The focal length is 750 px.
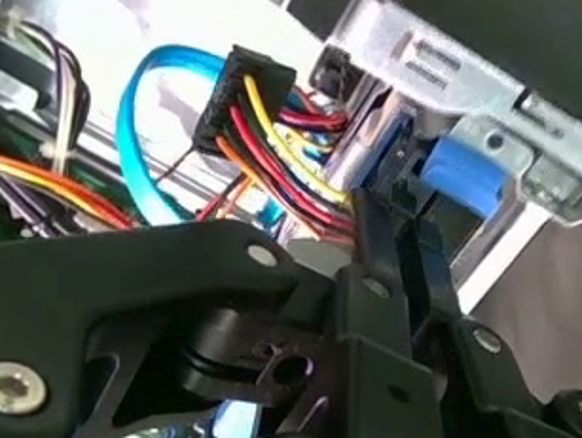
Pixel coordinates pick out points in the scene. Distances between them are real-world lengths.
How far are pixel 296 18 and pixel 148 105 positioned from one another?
202mm

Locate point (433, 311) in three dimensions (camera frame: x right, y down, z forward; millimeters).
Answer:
(25, 16, 128)

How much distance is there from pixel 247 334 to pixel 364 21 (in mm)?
59

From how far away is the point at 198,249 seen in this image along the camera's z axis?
108 mm

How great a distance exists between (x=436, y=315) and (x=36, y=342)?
2.84 inches

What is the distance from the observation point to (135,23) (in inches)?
12.36

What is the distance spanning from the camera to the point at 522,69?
0.422ft

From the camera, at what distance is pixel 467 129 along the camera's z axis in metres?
0.149

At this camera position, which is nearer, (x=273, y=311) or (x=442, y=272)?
(x=273, y=311)

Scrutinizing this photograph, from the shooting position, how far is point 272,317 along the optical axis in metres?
0.115

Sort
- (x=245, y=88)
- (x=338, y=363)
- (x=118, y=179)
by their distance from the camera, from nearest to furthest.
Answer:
(x=338, y=363) < (x=245, y=88) < (x=118, y=179)

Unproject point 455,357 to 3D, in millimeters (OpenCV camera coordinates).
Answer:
(27, 22, 118)

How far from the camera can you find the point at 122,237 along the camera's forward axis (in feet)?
0.335

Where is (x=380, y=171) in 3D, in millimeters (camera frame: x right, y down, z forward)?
(20, -10, 169)

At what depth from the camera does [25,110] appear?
329 mm

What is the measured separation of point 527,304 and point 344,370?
8.40 inches

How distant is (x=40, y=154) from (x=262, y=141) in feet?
0.442

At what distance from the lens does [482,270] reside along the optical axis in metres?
0.168

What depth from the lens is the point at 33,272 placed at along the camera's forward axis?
0.288 ft

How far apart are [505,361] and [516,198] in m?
0.049

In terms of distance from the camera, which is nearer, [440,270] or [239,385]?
[239,385]

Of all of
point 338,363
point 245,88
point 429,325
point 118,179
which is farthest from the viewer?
point 118,179
